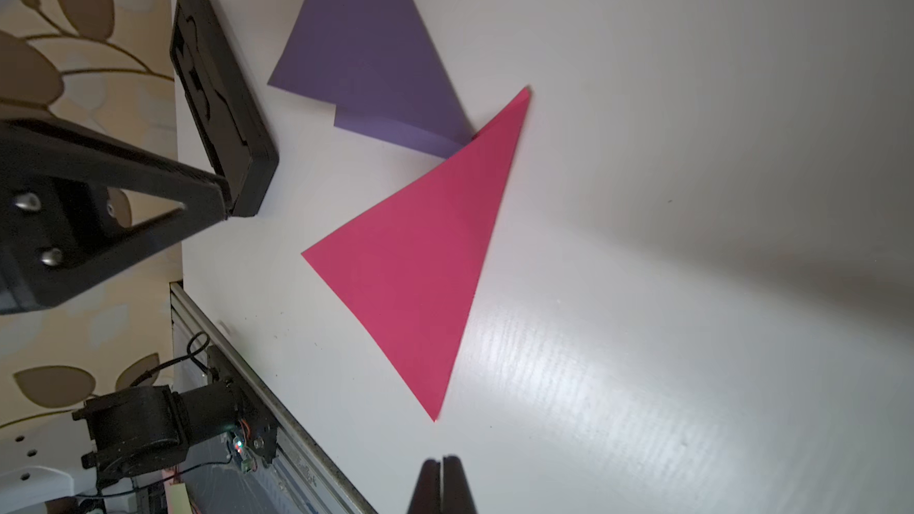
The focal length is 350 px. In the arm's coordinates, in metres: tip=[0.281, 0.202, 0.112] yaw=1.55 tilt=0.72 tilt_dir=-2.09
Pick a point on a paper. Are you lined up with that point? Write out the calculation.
Paper: pixel (400, 261)
Spot straight below the gripper: (564, 368)
Offset right in the picture ≈ -0.110 m
Offset up in the picture ≈ 0.045 m
Picture right, in the arm's axes = (cos(yaw), sin(yaw)) = (cos(1.55), sin(1.55)) = (0.021, 1.000)
Picture up, in the arm's axes = (-sin(yaw), cos(yaw)) = (-1.000, 0.021)
Move = offset right × picture right + offset up × picture up = -0.110 × (0.021, 1.000) + 0.045 × (-1.000, 0.021) = (-0.047, -0.109) m
Goal = tip + move = (0.281, 0.202) + (-0.047, -0.109) = (0.234, 0.093) m
Length of the move = √((-0.047)² + (-0.109)²) = 0.119 m
Lined up (within 0.02 m)? 0.119 ≥ 0.02, so no
